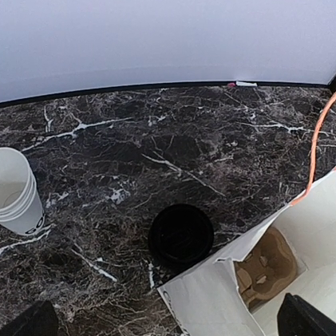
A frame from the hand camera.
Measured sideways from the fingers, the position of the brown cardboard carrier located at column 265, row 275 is 16.8 cm right.
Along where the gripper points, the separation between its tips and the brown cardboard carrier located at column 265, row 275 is 24.8 cm.
